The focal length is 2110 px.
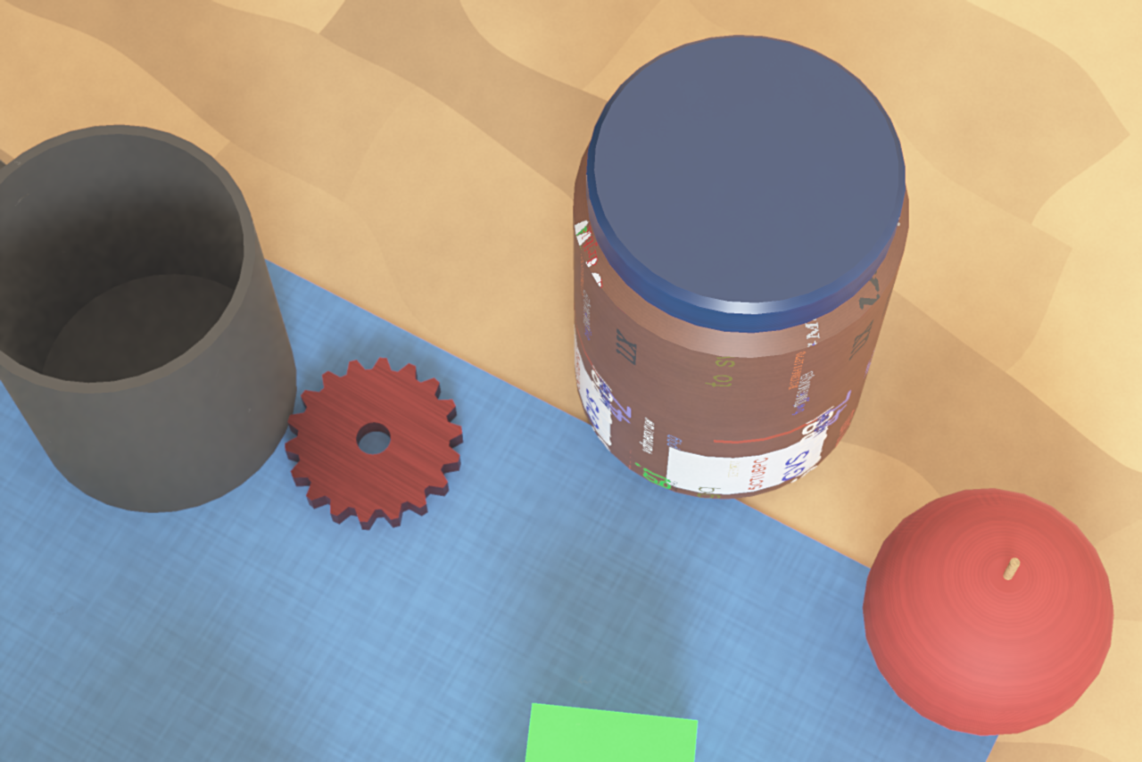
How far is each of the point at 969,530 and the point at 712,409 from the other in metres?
0.075

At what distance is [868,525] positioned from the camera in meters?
0.624

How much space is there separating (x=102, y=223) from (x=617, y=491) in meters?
0.171

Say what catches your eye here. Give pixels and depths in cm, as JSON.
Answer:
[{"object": "jar", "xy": [733, 262], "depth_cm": 51.6}]

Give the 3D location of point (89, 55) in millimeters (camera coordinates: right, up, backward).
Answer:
(-158, 107, -691)

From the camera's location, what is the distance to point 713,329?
526mm

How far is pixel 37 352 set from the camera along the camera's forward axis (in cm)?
63.3

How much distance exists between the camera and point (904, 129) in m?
0.678

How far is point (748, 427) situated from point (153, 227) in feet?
0.620

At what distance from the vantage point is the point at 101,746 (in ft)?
1.960

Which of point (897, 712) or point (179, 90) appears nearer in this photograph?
point (897, 712)

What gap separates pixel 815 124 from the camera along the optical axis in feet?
1.746

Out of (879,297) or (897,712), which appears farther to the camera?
(897,712)

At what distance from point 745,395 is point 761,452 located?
0.043 metres

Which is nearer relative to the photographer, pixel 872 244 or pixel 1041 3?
pixel 872 244

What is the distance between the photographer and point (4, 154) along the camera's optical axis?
67.7cm

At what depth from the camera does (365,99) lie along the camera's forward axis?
0.684 metres

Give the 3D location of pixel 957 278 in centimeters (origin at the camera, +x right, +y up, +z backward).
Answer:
(12.0, 3.2, -65.7)
